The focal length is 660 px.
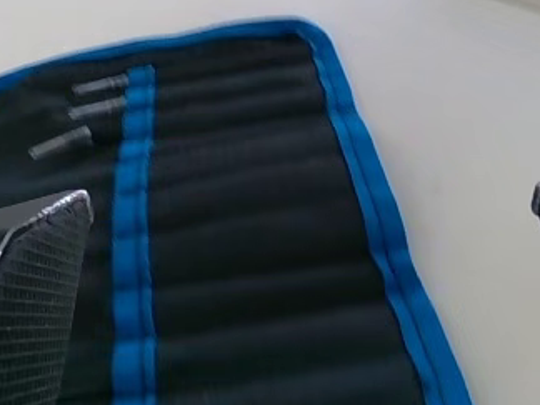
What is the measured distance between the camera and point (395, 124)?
9.26 inches

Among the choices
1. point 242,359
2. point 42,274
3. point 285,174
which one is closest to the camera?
point 42,274

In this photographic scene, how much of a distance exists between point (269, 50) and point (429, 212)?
110mm

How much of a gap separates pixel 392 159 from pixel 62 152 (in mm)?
126

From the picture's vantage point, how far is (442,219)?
0.20 metres

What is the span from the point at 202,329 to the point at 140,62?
14.6cm

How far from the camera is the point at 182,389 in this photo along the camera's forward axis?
168 mm

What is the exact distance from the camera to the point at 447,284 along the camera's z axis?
0.18 metres

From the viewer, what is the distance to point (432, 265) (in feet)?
0.62

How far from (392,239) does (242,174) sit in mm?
56

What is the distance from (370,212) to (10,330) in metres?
0.14

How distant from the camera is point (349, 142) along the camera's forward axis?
223mm

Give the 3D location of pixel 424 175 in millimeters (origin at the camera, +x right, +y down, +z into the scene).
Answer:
(50, -9, 214)

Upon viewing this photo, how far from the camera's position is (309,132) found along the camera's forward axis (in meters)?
0.23

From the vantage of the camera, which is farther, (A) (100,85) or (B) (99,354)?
(A) (100,85)

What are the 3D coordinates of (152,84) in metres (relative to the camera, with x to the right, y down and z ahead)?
(-0.049, -0.050, 0.271)

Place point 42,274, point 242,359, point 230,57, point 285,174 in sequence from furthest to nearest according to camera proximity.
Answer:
point 230,57, point 285,174, point 242,359, point 42,274

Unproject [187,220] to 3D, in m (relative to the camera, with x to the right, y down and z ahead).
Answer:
(-0.026, 0.006, 0.208)

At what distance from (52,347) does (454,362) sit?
10.8 centimetres

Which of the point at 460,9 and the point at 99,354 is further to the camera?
the point at 460,9

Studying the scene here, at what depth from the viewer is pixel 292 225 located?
201mm

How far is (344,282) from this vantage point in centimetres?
18.6
